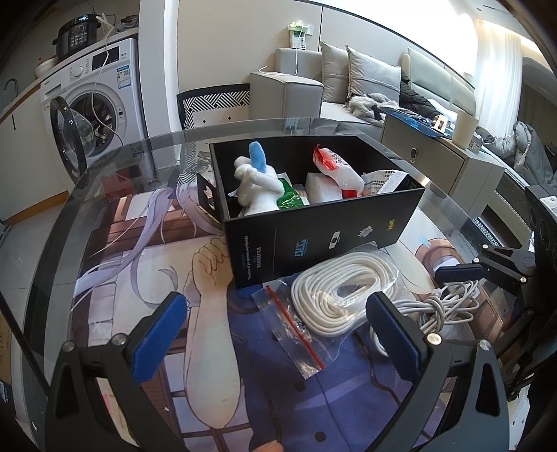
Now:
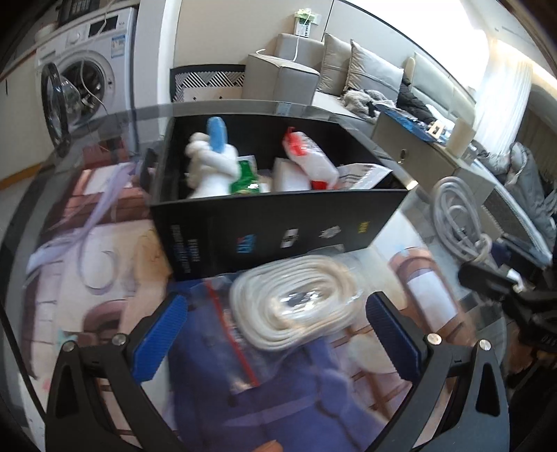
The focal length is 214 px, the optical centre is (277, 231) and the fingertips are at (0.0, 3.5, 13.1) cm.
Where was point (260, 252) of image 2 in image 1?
[310, 254]
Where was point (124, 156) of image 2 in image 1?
[145, 183]
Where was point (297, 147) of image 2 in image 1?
[327, 162]
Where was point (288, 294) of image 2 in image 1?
[339, 287]
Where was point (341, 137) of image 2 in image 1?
[360, 148]
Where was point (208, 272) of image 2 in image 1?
[267, 277]
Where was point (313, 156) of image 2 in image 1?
[343, 169]
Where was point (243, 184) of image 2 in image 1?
[286, 198]
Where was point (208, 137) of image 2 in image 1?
[249, 160]
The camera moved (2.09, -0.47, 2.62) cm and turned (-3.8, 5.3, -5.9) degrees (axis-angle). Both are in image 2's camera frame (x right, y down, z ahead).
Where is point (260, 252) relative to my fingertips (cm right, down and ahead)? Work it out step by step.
Match in image 1: (310, 254)
Lens distortion: small
Without the rotation = (310, 254) rotated by (3.8, -5.3, 5.9) degrees = (288, 242)
Shift in x = 288 - 260 = 28 px
Pixels from centre = 288 - 277 = 11 px
Depth = (focal length * move right - pixels from centre * move ahead) / shift = (214 * 2.09 - 11 * 2.62) / 28 = (447.26 - 28.82) / 28 = 418.44 / 28 = 14.9 cm
Right of the camera = (x - centre x) * depth / focal length = (260 - 277) * 14.9 / 214 = -1.2 cm
Down from the camera = (y - centre y) * depth / focal length = (252 - 231) * 14.9 / 214 = 1.5 cm
Offset = (right, down, depth) - fingertips = (-1.2, 1.5, 14.9) - (0.0, 3.5, 13.1) = (-1.2, -2.0, 1.8) cm
Between the fingers? no
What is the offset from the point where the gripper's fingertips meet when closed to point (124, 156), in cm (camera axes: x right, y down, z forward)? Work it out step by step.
Match in image 1: (145, 183)
Lens distortion: too large to triangulate
Estimated depth ≈ 22.5 cm
Right of the camera ≈ -20.9 cm
Down from the camera ≈ -10.2 cm
Offset = (right, down, depth) - fingertips = (-20.9, -10.2, 22.5) - (0.0, 3.5, 13.1) = (-20.9, -13.7, 9.4) cm
Between the fingers? no
